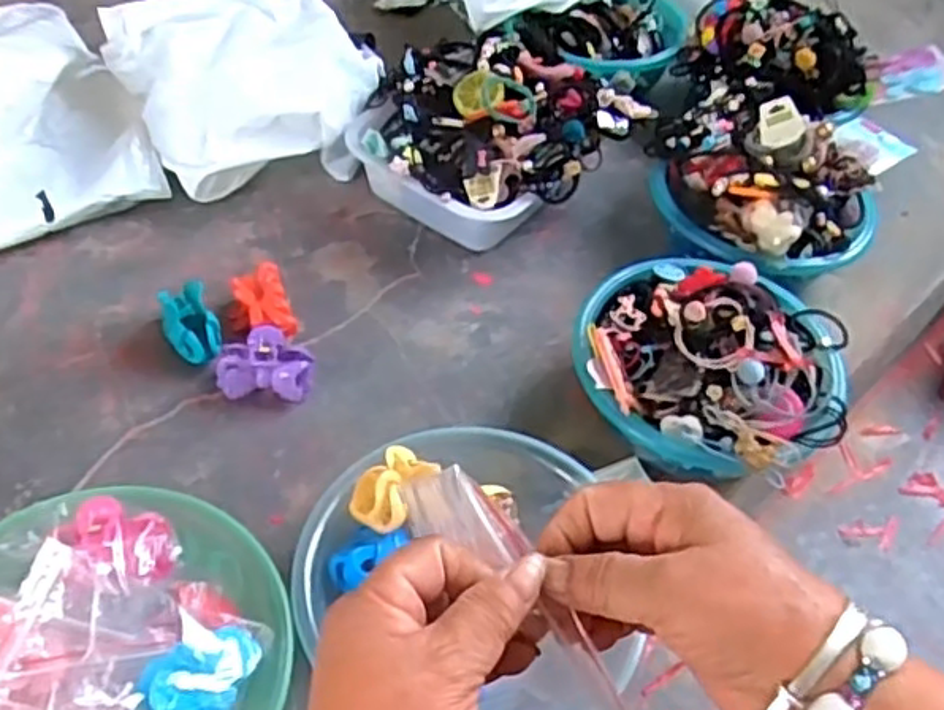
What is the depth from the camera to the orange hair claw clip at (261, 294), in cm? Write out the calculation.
Opposite edges: (261, 261), (289, 338)
Actual size across the view ~ 7.5 cm
Apparent size = sqrt((289 - 261)**2 + (338 - 261)**2) = 82 px
Focal length ~ 880 px
Depth = focal length * actual size / apparent size = 880 * 7.5 / 82 = 80.5 cm
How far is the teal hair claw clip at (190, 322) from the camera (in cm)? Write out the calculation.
Opposite edges: (181, 286), (210, 362)
Actual size across the view ~ 7.1 cm
Apparent size = sqrt((210 - 181)**2 + (362 - 286)**2) = 81 px
Depth = focal length * actual size / apparent size = 880 * 7.1 / 81 = 77.1 cm
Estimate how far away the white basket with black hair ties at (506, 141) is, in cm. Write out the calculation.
Opposite edges: (389, 74), (571, 197)
Actual size across the view ~ 23.1 cm
Apparent size = sqrt((571 - 389)**2 + (197 - 74)**2) = 220 px
Depth = focal length * actual size / apparent size = 880 * 23.1 / 220 = 92.4 cm
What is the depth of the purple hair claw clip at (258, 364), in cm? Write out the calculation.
Opposite edges: (213, 363), (313, 363)
Actual size across the view ~ 8.6 cm
Apparent size = 313 - 213 = 100 px
Depth = focal length * actual size / apparent size = 880 * 8.6 / 100 = 75.7 cm
